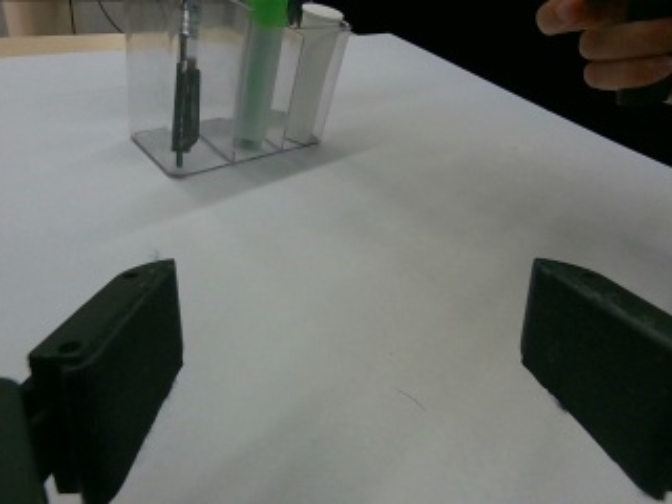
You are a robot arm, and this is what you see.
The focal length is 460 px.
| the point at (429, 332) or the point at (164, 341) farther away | The point at (429, 332) |
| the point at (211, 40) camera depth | 227 mm |
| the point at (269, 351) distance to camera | 193 mm |
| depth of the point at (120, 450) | 68 mm |
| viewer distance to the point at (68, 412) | 60 mm |
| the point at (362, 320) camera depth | 221 mm |
